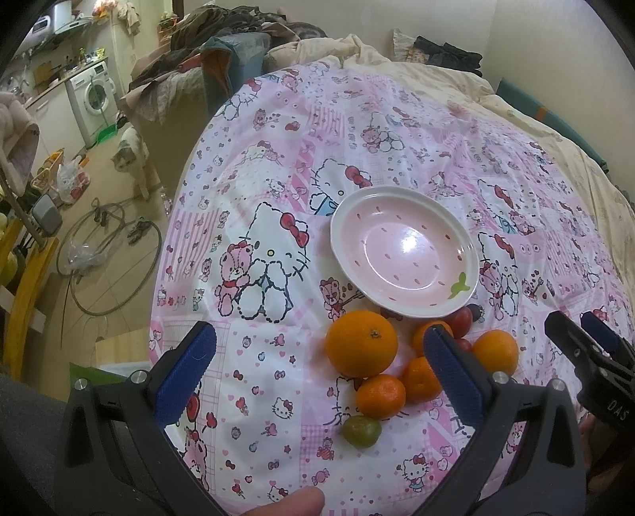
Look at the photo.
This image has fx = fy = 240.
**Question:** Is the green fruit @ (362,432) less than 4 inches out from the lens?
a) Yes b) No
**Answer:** b)

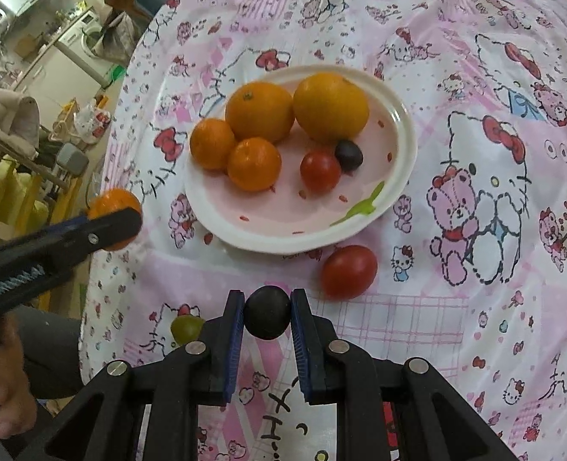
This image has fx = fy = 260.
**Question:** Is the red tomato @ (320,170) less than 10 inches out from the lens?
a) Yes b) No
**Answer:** a)

